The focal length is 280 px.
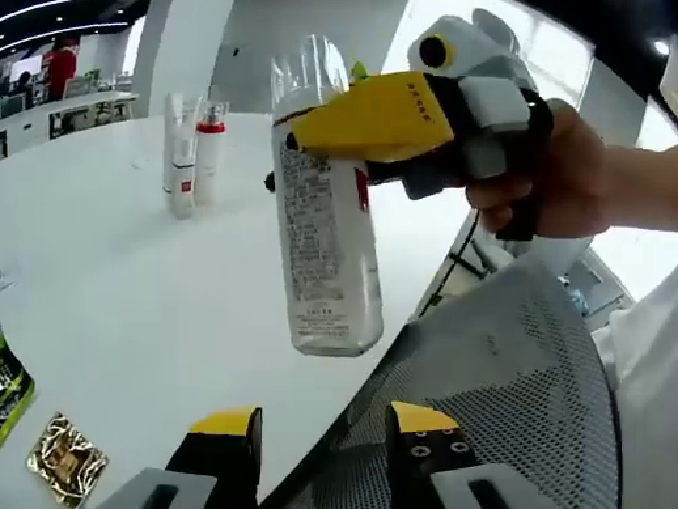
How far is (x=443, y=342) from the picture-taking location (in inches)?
9.64

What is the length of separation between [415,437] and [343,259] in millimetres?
64

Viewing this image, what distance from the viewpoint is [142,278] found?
23.9 cm

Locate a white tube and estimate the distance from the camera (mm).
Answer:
(179, 160), 297 mm

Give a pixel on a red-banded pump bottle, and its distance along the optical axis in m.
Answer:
(207, 147), 0.340 m

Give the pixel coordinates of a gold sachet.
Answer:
(67, 458)

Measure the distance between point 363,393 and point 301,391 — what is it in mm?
64

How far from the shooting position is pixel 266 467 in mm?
145

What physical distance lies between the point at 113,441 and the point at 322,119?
22.8 cm

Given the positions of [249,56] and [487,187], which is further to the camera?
[249,56]

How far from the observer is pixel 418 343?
274 mm

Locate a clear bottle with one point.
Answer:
(327, 232)

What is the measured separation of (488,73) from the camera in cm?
11.3

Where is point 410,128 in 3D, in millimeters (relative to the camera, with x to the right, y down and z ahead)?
(21, -37, 73)

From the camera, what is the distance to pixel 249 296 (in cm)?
27.7

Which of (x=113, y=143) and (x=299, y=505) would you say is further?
(x=113, y=143)

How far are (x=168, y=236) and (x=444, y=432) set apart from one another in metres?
0.356

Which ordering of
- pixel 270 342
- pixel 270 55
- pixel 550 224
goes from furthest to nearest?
pixel 270 55 → pixel 270 342 → pixel 550 224

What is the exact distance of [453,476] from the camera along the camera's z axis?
51 mm

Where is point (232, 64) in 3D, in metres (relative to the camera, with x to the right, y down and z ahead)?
(-1.223, -2.348, 2.594)

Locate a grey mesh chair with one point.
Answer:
(517,395)

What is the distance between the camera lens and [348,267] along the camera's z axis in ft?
0.277
